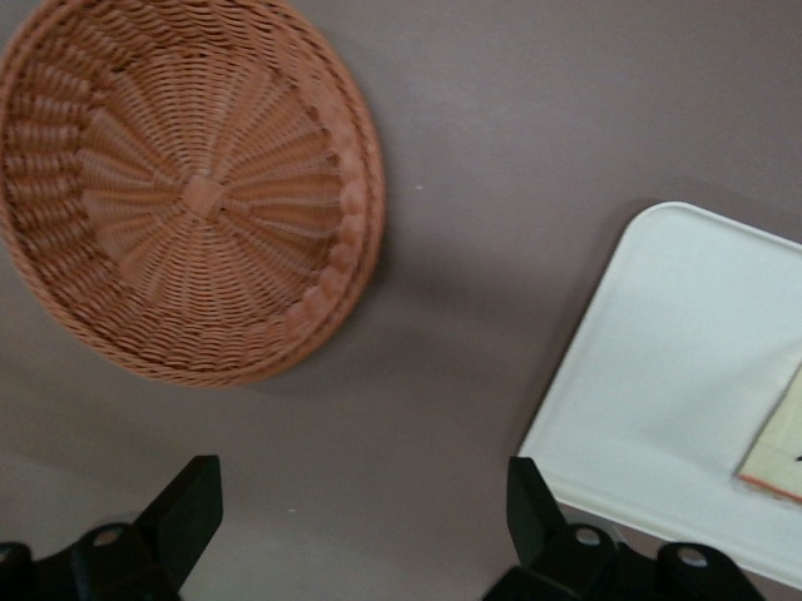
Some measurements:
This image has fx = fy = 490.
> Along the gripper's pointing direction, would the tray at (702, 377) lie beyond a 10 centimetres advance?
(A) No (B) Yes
B
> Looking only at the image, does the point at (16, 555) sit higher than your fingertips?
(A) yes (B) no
B
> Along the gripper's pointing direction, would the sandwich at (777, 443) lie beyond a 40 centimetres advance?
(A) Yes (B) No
B
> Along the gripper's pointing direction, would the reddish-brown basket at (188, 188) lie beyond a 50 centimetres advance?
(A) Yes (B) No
B
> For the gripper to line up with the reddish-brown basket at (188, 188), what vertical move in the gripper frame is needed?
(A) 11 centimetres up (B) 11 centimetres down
A
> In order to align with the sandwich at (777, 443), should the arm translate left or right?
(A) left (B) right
B
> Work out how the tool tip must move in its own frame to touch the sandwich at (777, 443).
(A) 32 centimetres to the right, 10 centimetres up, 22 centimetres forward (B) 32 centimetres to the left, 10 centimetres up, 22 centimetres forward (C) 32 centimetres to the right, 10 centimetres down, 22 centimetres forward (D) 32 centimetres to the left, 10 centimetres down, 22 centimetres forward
C
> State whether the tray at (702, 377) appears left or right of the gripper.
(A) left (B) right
B
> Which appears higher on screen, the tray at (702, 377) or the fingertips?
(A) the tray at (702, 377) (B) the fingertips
A
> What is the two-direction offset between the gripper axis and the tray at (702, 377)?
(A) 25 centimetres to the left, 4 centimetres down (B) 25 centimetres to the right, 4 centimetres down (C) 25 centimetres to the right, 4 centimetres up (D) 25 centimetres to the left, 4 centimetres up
B
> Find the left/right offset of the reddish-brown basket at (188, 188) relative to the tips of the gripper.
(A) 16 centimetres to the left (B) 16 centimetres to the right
A
